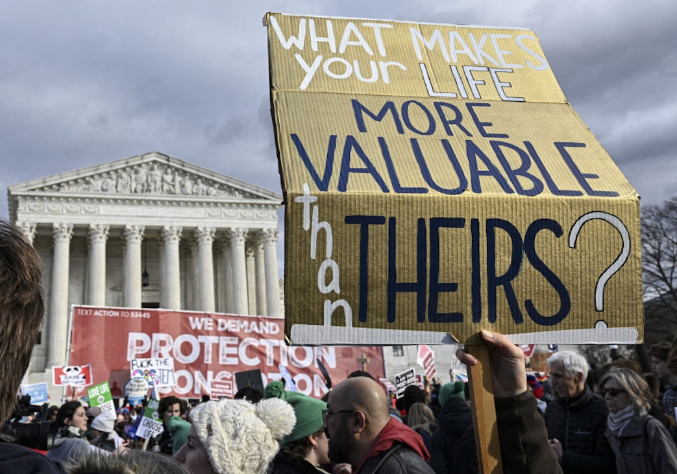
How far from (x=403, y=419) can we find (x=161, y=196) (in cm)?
4141

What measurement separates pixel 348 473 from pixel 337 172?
2.95m

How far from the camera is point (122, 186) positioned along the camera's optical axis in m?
47.1

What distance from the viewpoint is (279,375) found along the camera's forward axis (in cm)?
1907

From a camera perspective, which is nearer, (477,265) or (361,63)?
(477,265)

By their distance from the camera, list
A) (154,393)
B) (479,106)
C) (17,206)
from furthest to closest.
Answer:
(17,206) → (154,393) → (479,106)

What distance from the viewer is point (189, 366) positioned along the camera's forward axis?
18.5 metres

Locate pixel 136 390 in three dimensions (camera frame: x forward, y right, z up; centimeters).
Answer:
(1491, -444, -338)

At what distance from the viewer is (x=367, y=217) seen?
2.52m

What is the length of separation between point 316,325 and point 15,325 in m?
1.22

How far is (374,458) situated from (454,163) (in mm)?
1422

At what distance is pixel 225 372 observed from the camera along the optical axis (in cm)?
1853

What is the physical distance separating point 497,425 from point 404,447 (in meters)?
0.74

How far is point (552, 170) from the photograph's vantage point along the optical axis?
274cm

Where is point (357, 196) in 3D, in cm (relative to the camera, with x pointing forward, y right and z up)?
(252, 7, 15)

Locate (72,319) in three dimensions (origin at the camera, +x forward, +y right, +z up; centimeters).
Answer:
(1861, -730, -228)

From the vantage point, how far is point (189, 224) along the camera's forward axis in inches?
1874

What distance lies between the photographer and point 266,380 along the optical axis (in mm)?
18415

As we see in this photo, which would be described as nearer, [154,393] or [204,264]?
[154,393]

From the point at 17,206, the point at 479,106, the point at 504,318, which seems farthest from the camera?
the point at 17,206

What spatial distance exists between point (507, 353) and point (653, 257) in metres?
36.8

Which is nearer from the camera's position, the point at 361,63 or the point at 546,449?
the point at 546,449

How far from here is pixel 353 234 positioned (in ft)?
8.26
